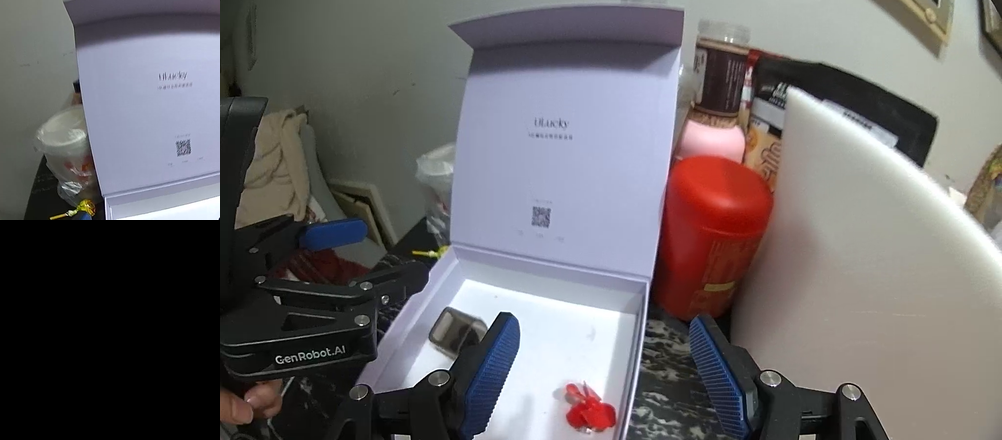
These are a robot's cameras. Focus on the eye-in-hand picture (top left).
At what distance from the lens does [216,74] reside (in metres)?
0.236

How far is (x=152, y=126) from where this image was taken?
24.0 centimetres

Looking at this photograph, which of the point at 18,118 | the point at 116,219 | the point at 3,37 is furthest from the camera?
the point at 18,118

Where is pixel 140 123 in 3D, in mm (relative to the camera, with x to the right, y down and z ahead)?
(37, 16, 241)

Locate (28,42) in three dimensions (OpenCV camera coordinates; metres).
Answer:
(-0.181, -0.153, 0.401)

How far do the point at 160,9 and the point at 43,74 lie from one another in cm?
29.0

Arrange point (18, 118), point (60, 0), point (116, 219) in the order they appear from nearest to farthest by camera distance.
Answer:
point (116, 219), point (60, 0), point (18, 118)

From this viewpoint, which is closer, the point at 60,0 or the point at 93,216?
the point at 93,216

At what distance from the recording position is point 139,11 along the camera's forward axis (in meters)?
0.237

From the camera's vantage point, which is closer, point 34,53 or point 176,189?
point 176,189

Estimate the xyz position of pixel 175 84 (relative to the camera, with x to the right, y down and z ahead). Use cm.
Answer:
(7.8, -3.3, 23.9)

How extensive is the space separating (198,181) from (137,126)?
4.41 inches

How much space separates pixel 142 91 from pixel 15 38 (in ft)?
1.075

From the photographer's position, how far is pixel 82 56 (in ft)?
0.814

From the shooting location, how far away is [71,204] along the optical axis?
29.8 cm

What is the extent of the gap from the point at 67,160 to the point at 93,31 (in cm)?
16.9

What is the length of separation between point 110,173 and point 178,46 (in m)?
0.181

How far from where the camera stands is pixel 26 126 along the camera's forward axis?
492 mm

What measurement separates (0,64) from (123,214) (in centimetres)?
41.4

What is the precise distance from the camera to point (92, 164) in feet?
0.882

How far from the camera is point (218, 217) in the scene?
22.7 cm

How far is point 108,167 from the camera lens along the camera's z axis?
0.798 ft
